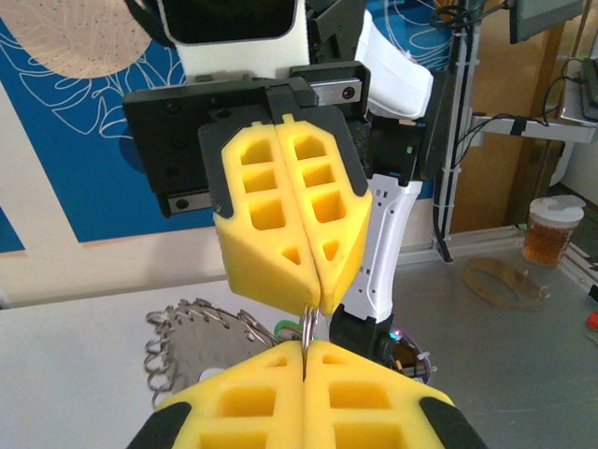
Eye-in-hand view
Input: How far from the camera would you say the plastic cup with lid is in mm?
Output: Around 711 mm.
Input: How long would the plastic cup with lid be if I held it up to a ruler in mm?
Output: Estimated 149 mm.
